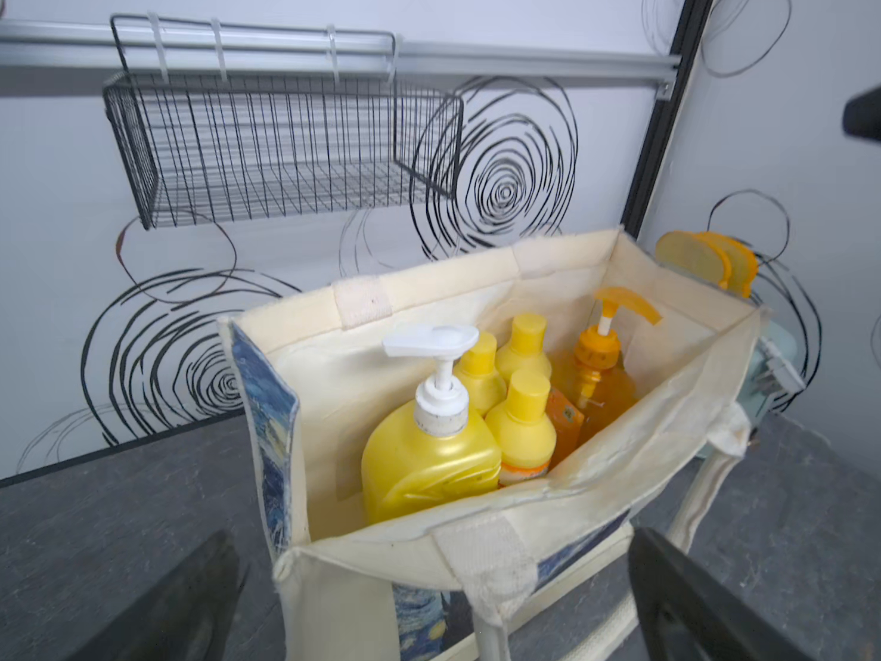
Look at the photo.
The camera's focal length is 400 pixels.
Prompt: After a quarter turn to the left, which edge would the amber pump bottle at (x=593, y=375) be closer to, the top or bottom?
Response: Top

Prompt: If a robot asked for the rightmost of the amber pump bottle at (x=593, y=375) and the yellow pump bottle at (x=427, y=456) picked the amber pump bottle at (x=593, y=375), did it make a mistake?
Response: No

